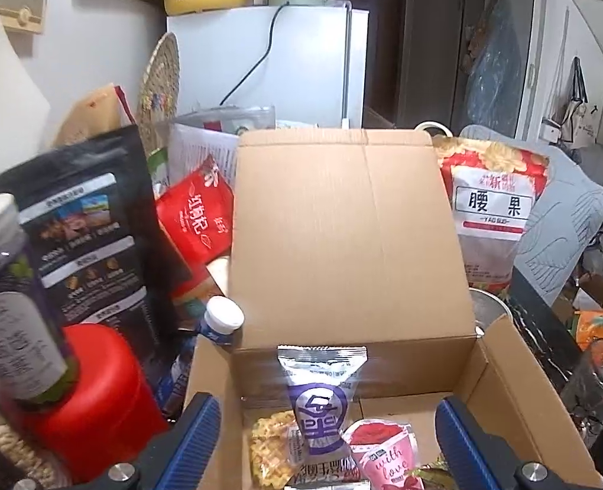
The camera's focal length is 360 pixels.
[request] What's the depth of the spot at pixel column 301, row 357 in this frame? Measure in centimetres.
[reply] Roughly 26.1 centimetres.
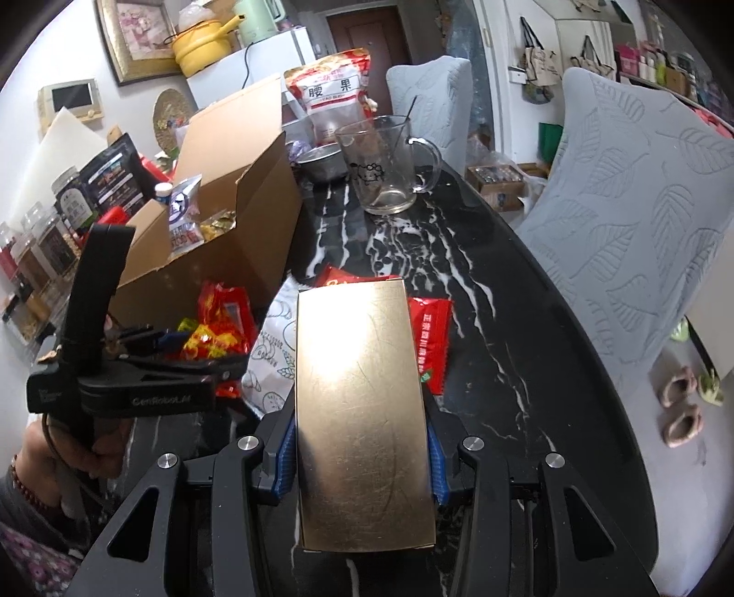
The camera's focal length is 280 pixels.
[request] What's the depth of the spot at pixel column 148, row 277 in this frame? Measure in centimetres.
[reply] Roughly 21.4 centimetres.
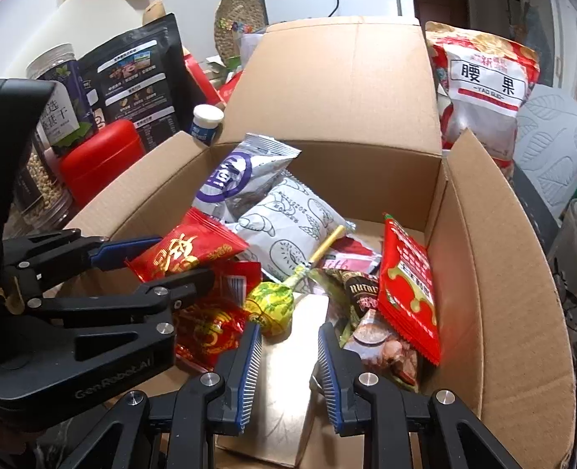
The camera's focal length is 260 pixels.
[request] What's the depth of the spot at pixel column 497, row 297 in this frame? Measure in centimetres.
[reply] Roughly 7.6 centimetres.
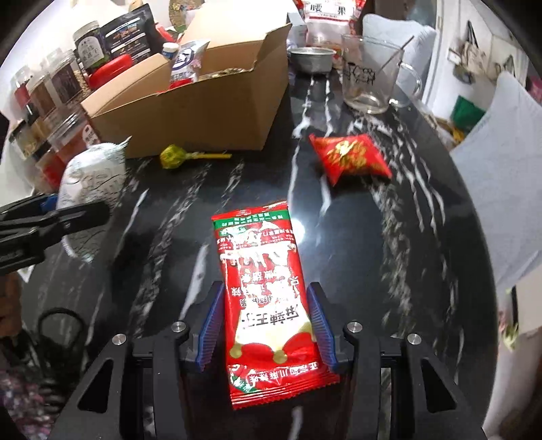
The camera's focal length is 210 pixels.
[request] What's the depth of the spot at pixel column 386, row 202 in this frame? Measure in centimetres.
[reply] Roughly 15.7 centimetres.
